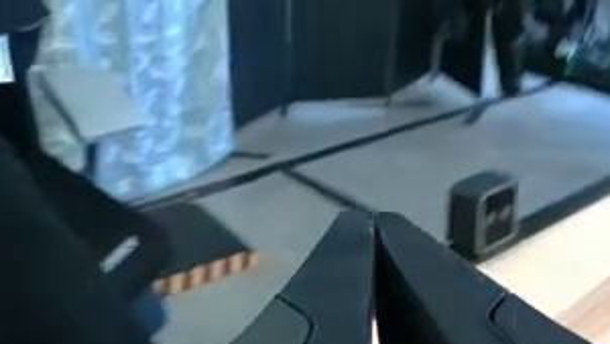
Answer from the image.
Query: If I'm looking through this camera, how far away is the surface at <228, 43> in m? Round it. Tell me briefly.
Result: Somewhere near 2.7 metres.
Query: How much further from the camera does the surface at <281, 174> appear to be than the surface at <505, 45> in m? Round it. Tell me briefly.
Result: Roughly 2.0 metres.
Query: Say which is more distant from the camera: the surface at <295, 198> or the surface at <596, 316>. Tell me briefly.
Result: The surface at <295, 198>, I'd say.
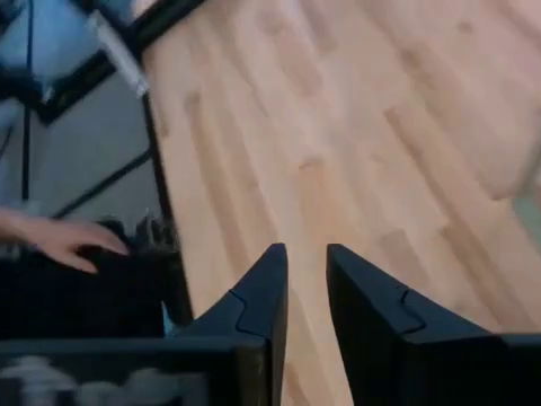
Query: If I'm looking through this camera, how far away is the surface at <325, 317> in m? Round it. Tell me briefly.
Result: Somewhere near 0.4 metres.
Query: How much further from the camera does the surface at <61, 204> appear to be than the surface at <281, 200> in m? Round it. Tell me briefly.
Result: Roughly 1.8 metres.
Query: Say which is more distant from the camera: the surface at <246, 169> or the surface at <300, 386>. Tell me briefly.
Result: The surface at <246, 169>, I'd say.
